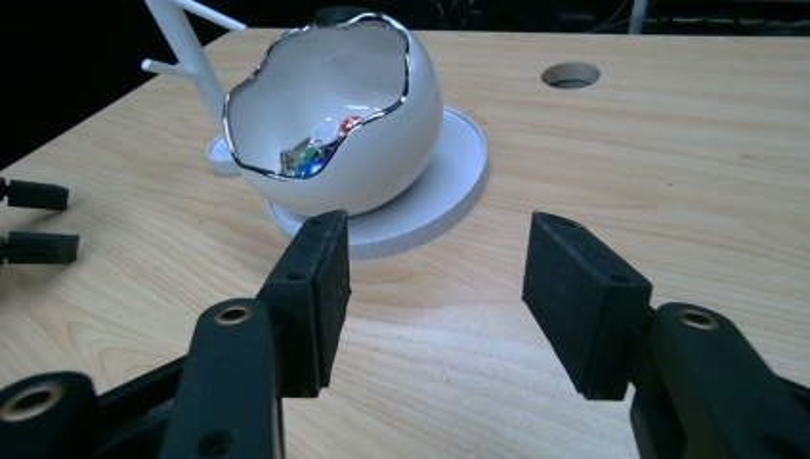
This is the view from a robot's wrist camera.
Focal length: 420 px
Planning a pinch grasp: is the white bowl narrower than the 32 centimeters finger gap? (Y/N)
Y
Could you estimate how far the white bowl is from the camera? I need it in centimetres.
Approx. 31.0 centimeters
